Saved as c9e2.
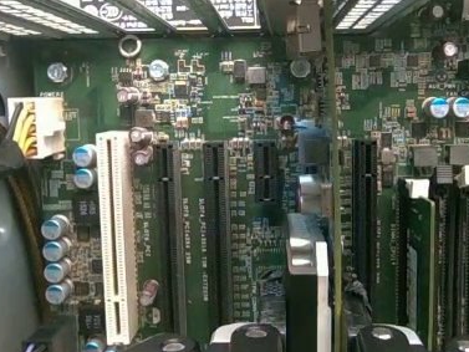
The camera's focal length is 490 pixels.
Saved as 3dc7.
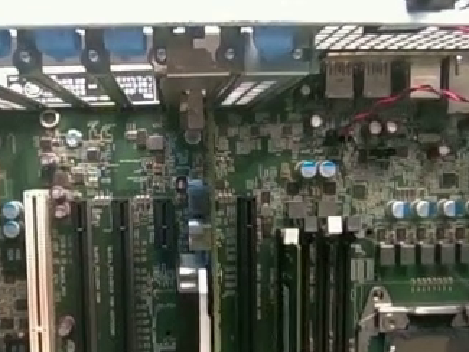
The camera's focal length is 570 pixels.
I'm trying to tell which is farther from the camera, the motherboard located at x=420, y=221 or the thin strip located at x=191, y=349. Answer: the motherboard
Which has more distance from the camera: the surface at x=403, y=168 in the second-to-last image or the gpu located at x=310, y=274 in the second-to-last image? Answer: the surface at x=403, y=168 in the second-to-last image
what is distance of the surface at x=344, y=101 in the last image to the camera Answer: around 11.3 in
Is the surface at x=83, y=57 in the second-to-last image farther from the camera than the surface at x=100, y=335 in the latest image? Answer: no
